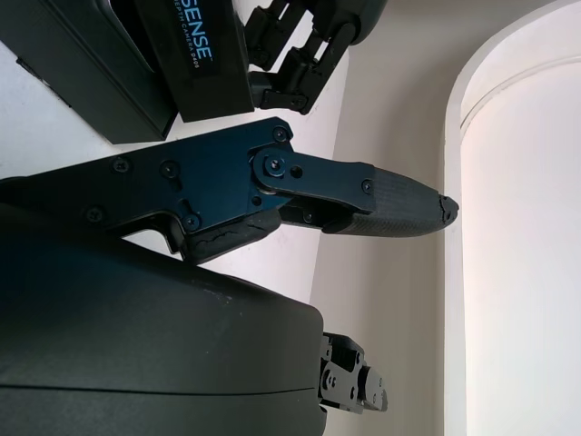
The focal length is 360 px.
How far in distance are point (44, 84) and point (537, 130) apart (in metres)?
0.89

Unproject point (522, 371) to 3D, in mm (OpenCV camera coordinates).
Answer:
(370, 253, 582)

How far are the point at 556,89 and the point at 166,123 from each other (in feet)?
3.02

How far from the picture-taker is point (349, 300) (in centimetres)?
65.9

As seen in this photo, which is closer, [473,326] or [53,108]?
[53,108]

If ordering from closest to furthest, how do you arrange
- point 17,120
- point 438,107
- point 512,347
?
point 17,120, point 512,347, point 438,107

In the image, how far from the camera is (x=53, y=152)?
0.595 ft

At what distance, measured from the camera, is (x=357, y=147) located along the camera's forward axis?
0.87m

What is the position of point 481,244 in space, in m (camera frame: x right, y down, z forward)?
(0.361, 0.051, 0.698)

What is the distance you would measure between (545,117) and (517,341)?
1.625 feet

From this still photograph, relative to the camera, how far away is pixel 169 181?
0.265 feet

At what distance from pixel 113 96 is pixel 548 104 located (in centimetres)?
91.6

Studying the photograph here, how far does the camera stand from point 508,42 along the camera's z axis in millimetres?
761

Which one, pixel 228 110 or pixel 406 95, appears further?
pixel 406 95

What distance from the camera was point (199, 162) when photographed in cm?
8.5

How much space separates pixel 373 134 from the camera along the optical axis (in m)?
0.88

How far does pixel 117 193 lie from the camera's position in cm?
7.6

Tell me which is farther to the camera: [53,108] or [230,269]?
[230,269]

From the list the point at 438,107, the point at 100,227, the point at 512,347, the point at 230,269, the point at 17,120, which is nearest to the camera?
the point at 100,227

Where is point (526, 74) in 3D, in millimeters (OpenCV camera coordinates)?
(539, -340, 835)

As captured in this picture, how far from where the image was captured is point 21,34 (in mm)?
148

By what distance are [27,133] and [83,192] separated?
0.434 feet
